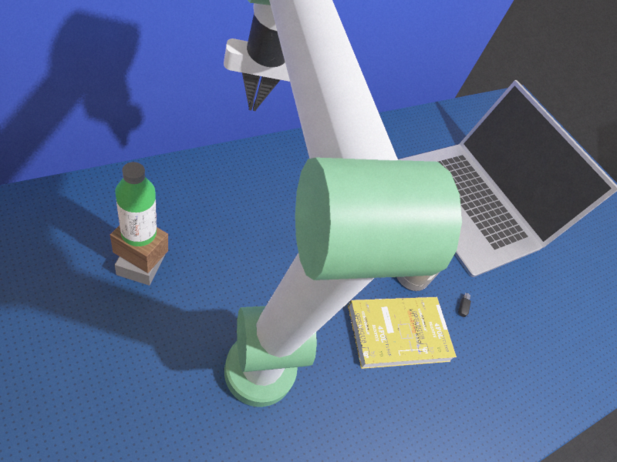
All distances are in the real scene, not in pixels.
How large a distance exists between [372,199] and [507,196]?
96.4cm

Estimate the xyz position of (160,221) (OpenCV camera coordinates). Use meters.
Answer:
(-0.285, -0.019, 0.946)

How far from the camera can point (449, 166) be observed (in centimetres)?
121.0

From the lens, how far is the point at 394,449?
80.4 cm

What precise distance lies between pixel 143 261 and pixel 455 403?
59.9 cm

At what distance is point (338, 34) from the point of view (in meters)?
0.475

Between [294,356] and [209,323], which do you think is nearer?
[294,356]

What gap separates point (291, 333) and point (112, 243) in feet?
1.364

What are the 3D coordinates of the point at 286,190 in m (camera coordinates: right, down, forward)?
(-0.048, -0.088, 1.062)

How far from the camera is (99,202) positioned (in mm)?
938

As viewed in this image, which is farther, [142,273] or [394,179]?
[142,273]

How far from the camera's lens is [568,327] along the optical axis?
3.376 feet

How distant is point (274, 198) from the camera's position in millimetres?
1042

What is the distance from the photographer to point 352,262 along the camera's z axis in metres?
0.334

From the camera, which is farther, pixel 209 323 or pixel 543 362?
pixel 543 362

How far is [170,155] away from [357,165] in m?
0.782

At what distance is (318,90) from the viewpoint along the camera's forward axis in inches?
16.56
